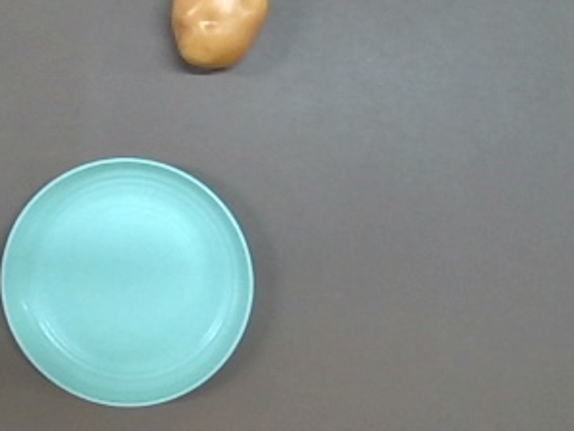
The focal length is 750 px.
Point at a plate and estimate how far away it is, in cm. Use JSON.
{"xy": [126, 270], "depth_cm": 59.7}
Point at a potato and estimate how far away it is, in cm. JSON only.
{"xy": [220, 4], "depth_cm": 52.4}
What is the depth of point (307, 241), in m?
0.601
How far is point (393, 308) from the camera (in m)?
0.608
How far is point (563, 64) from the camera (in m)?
0.579
